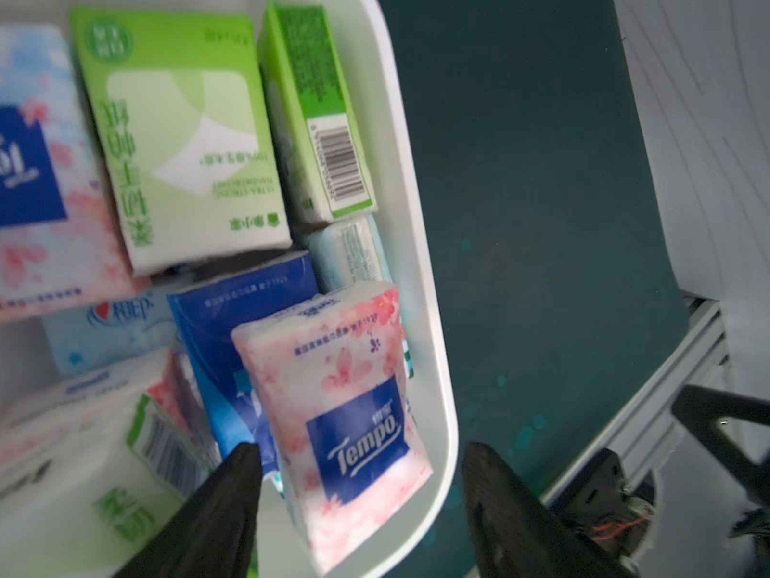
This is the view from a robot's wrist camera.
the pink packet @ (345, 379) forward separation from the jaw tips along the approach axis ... 1.4 centimetres
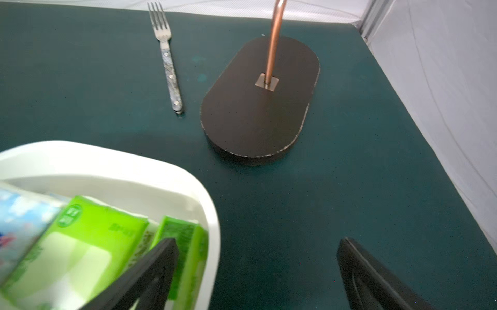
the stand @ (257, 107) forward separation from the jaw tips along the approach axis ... 16.1 centimetres
